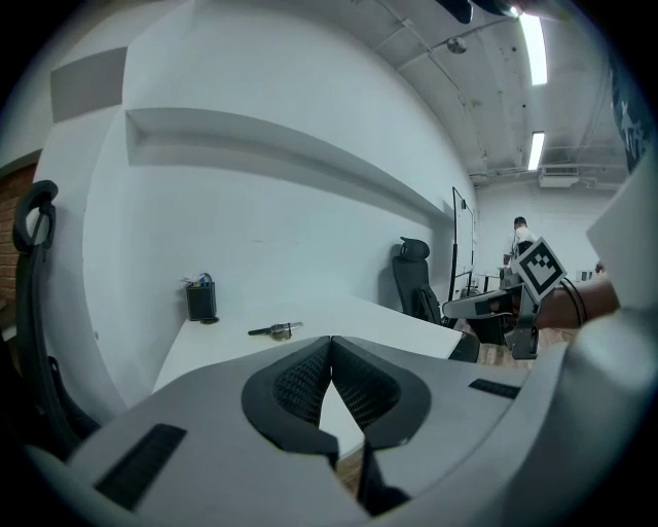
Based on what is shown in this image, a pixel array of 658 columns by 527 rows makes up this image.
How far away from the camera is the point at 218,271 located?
0.546 m

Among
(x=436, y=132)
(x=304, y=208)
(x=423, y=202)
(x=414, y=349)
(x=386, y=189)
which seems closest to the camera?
(x=414, y=349)

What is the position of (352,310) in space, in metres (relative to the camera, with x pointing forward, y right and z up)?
(0.685, 0.102, -0.220)

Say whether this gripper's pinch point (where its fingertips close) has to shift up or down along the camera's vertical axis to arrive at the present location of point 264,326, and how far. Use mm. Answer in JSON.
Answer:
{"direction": "down", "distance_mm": 167}

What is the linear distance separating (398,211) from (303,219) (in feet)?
2.838

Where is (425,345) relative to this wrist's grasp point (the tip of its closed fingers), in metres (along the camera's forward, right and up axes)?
(0.277, 0.275, -0.194)

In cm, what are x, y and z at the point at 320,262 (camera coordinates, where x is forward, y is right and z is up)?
(81.4, -5.0, -0.5)

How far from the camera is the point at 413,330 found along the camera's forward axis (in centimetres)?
48.2

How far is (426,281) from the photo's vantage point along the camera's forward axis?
1.187 meters

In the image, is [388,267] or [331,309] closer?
[331,309]

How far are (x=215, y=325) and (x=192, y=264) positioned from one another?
0.257 metres

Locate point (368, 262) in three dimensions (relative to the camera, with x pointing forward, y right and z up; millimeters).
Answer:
(1026, 262, -6)

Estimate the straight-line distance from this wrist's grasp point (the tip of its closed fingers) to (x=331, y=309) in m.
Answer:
0.599

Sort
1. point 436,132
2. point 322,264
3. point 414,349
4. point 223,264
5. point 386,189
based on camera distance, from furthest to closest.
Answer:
point 436,132 → point 386,189 → point 322,264 → point 223,264 → point 414,349

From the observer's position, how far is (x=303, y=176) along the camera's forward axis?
72.2 cm

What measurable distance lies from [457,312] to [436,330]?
37.2cm

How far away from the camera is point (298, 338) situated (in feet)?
1.429

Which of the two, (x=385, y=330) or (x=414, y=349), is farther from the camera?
(x=385, y=330)

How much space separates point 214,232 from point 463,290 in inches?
164.06

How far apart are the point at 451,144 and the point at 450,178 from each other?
1128 millimetres

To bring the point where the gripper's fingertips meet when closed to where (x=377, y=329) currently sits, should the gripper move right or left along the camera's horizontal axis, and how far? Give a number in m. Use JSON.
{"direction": "right", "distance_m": 0.159}

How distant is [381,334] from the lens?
0.471 metres

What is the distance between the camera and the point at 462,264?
1522mm

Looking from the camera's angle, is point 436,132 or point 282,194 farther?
point 436,132

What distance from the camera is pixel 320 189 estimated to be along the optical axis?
780 mm

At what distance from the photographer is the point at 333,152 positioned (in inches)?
26.58

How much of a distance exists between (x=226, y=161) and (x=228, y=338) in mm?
679
